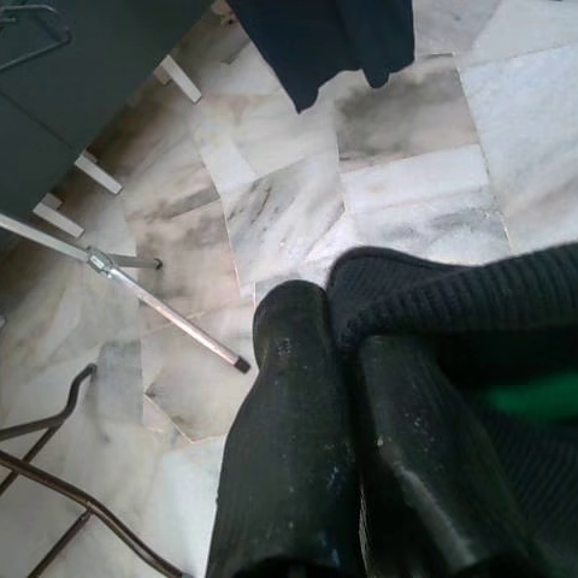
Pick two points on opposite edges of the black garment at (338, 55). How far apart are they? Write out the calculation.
Physical span ≈ 29.7 cm
Edge pixels: (263, 55), (413, 55)
Span in pixels = 413 - 263 = 150 px
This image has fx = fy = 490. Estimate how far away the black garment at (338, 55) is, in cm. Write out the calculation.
Distance from the camera = focal length * physical span / span in pixels = 490 * 29.7 / 150 = 97.0 cm
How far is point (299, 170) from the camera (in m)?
1.134
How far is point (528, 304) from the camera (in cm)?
6.8
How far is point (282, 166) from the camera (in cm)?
116.6
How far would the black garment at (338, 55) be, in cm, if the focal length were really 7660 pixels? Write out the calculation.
Distance from the camera = focal length * physical span / span in pixels = 7660 * 29.7 / 150 = 1516.7 cm
